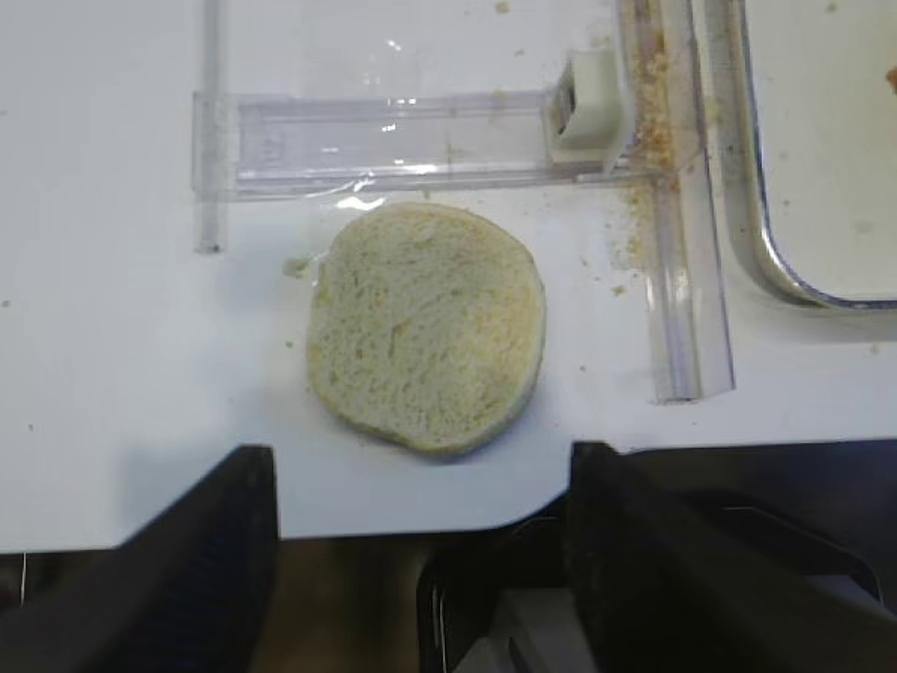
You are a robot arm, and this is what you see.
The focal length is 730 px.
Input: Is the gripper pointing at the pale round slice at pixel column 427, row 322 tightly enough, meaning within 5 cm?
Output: yep
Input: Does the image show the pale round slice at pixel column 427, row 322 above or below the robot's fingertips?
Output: above
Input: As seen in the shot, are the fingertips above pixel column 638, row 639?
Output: yep
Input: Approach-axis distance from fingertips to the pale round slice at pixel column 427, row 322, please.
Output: approximately 13.4 cm
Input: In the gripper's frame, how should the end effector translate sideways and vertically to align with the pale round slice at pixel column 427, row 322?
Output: right: 0.4 cm, down: 2.1 cm
